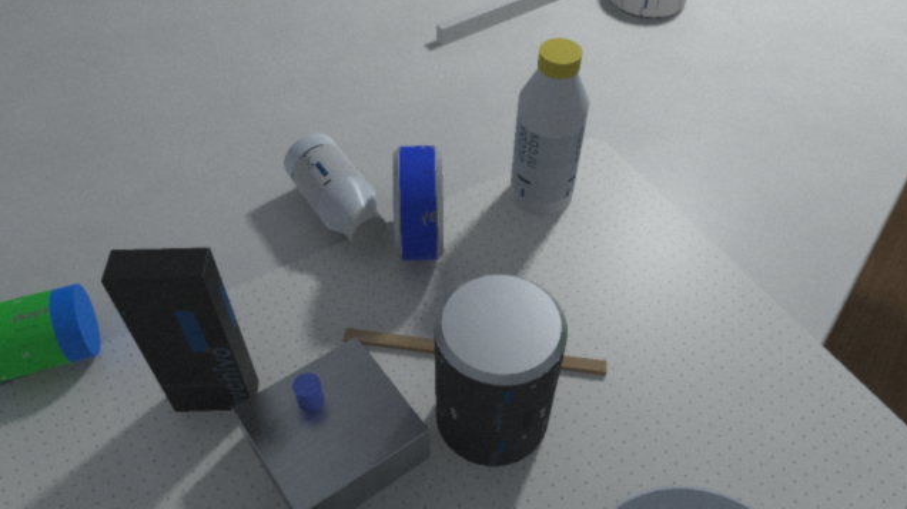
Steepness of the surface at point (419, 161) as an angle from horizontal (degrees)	1
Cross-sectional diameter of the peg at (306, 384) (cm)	1.7
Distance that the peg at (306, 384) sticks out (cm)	1.9
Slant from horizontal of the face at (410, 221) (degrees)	61
